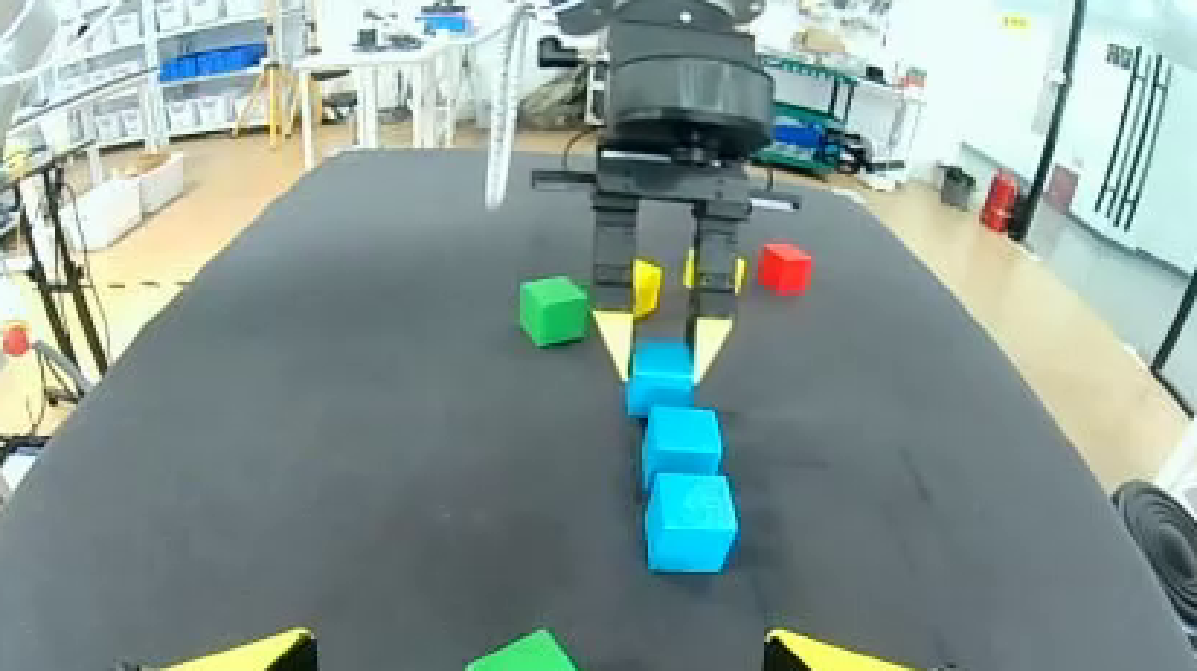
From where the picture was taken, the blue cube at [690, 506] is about 24 cm away.
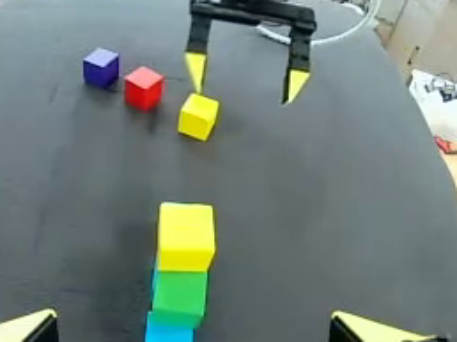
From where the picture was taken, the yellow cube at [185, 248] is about 20 cm away.
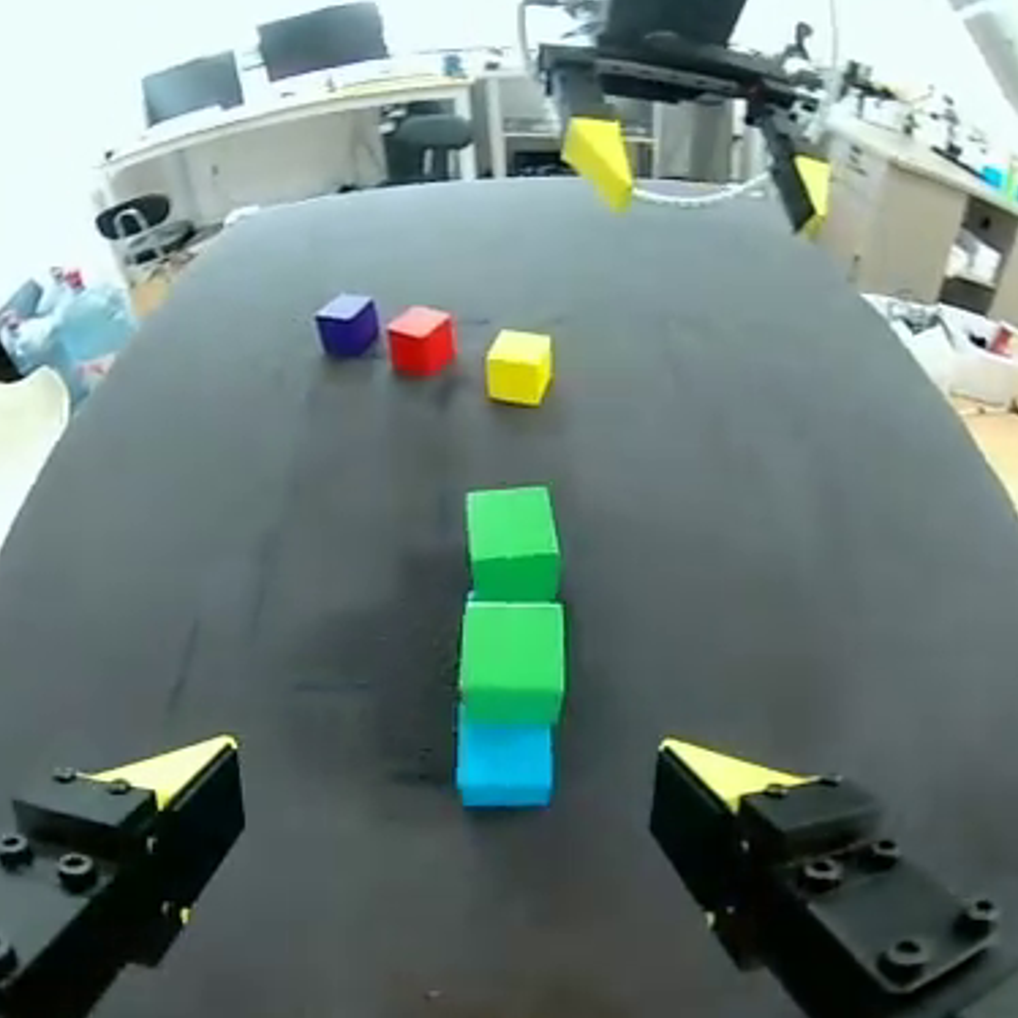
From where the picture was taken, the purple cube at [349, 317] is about 35 cm away.
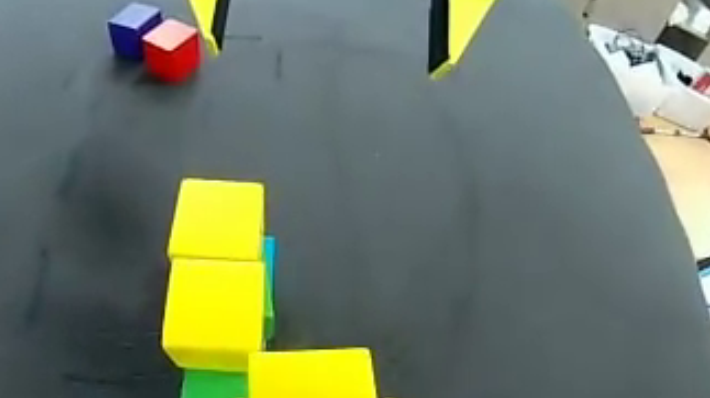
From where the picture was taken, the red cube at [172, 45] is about 29 cm away.
